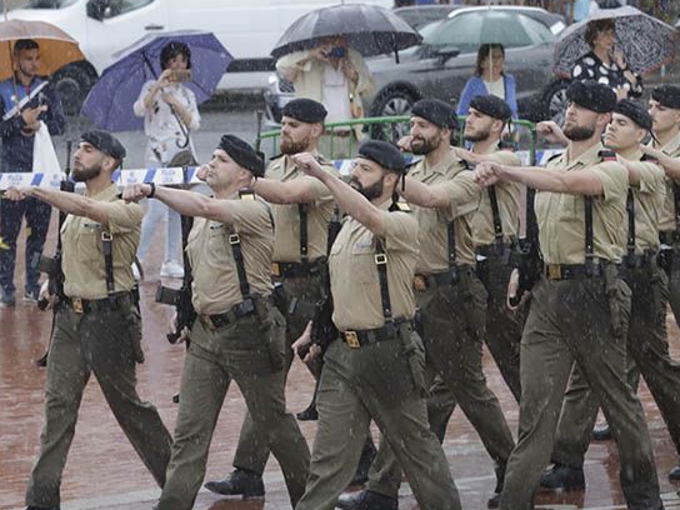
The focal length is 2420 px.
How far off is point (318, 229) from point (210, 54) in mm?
6032

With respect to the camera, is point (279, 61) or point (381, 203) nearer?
point (381, 203)

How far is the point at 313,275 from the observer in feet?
35.0

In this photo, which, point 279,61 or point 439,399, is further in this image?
point 279,61

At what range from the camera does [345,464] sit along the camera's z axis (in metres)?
9.45

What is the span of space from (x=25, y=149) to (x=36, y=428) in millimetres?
4347

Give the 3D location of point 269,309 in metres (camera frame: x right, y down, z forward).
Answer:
(-0.29, 0.22, 9.97)

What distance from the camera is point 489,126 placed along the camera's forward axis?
35.1 feet

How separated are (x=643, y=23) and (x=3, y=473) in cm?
621

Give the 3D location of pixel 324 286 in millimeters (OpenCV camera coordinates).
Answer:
(-69, 141, 10693)

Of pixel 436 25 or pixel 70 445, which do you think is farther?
pixel 436 25

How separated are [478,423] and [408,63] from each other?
55.6 feet

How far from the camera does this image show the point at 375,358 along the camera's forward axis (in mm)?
9426

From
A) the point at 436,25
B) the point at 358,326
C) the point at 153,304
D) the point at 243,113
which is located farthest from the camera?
the point at 243,113

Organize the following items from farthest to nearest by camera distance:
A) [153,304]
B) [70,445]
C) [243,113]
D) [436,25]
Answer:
[243,113], [436,25], [153,304], [70,445]

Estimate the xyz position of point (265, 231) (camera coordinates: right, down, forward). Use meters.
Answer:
(-0.31, -0.10, 10.01)

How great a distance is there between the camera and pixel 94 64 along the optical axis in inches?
1186

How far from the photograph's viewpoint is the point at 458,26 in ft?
83.0

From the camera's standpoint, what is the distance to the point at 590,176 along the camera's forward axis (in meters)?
9.81

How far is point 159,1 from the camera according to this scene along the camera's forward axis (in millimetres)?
29998

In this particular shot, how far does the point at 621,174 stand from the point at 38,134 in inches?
198

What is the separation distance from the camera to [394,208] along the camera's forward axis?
962 cm

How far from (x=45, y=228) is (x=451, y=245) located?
20.4 feet
